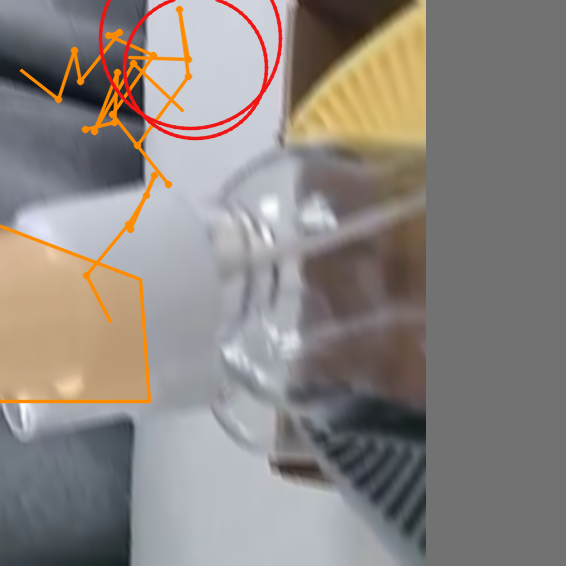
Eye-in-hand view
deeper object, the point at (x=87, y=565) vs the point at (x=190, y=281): the point at (x=87, y=565)
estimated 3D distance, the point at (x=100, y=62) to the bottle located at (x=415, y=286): 14.1 inches
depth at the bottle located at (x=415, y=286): 4.1 inches
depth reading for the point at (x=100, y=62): 16.6 inches
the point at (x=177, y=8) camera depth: 17.2 inches
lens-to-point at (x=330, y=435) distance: 4.3 inches
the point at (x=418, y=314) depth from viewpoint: 4.1 inches
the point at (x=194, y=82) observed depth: 16.0 inches
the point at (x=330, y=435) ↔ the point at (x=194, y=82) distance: 12.9 inches
